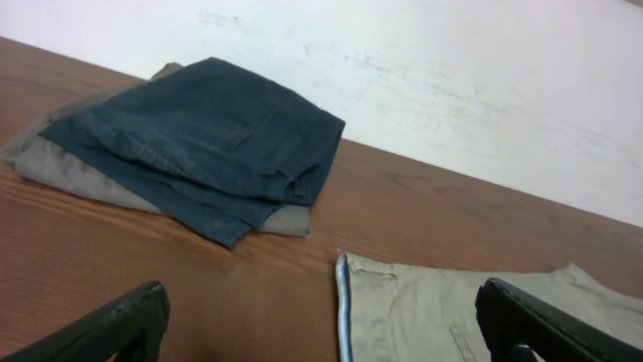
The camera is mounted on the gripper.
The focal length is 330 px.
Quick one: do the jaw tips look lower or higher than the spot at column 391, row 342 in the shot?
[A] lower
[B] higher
[B] higher
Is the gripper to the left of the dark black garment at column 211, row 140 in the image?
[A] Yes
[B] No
[B] No
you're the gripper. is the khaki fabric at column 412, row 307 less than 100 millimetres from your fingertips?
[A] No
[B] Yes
[A] No
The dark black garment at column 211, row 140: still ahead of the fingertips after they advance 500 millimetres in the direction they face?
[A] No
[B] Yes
[A] No
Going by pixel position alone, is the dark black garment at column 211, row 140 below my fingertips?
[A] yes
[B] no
[B] no
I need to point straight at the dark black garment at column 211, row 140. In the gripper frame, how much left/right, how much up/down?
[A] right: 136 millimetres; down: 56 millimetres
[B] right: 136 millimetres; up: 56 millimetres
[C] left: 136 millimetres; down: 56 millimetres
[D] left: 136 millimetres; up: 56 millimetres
[C] left: 136 millimetres; down: 56 millimetres
